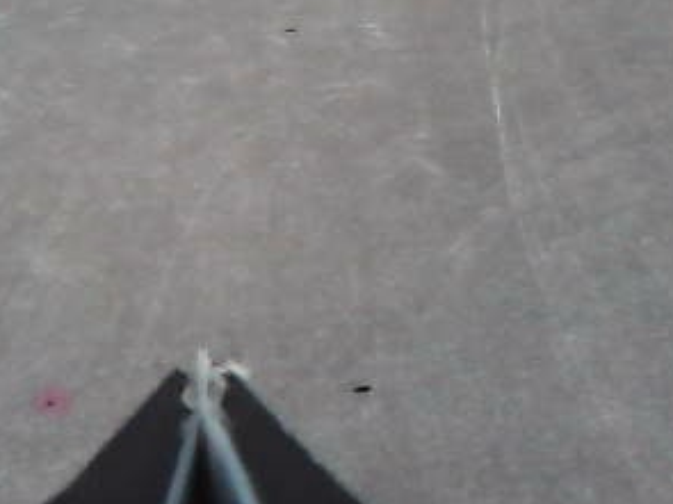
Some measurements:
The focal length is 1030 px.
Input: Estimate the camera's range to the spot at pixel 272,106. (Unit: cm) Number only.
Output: 42.8
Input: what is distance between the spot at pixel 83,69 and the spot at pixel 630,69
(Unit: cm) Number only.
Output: 24.0
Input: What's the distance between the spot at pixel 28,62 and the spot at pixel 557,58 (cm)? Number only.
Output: 23.8
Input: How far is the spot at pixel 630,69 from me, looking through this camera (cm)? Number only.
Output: 46.1
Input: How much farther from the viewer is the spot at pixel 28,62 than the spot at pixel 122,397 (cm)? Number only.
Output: 16.4
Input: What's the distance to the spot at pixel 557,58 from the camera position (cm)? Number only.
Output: 46.8
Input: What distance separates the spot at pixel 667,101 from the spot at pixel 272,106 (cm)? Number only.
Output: 16.1
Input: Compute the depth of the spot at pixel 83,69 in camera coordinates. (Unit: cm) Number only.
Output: 45.2
